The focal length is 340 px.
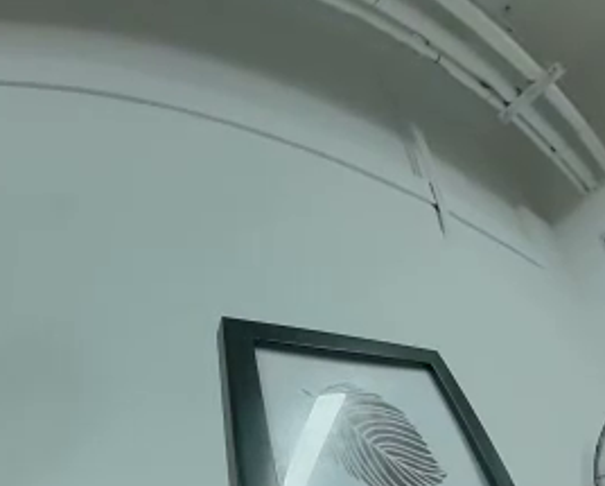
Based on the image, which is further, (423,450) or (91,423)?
(91,423)

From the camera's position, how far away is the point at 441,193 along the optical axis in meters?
1.56

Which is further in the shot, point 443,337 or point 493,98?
point 493,98

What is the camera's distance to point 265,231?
931mm

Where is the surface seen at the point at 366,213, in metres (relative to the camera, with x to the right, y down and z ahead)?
(0.214, -0.101, 1.194)

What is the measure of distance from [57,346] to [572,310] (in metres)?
2.46

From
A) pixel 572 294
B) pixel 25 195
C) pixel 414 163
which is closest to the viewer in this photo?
pixel 25 195

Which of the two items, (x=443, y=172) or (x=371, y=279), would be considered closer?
(x=371, y=279)

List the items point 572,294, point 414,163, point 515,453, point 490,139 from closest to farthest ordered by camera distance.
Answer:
point 515,453 → point 414,163 → point 572,294 → point 490,139

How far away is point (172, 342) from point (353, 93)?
1.53 meters

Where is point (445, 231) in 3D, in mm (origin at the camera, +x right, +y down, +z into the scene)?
(576, -66, 1403)

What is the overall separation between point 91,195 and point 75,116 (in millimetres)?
310

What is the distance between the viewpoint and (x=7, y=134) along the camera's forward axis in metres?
0.76

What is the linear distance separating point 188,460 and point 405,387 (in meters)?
0.55

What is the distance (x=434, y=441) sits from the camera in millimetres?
138

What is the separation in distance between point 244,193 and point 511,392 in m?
1.15

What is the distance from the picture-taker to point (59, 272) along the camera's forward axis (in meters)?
0.62

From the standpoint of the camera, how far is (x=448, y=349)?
3.390 feet

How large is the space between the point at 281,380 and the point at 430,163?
1707 mm

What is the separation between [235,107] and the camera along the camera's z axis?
121.0cm

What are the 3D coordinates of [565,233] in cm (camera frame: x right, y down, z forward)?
(176.9, -18.2, 215.0)

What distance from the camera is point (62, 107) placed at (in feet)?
2.90

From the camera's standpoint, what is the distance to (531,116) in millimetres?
1742
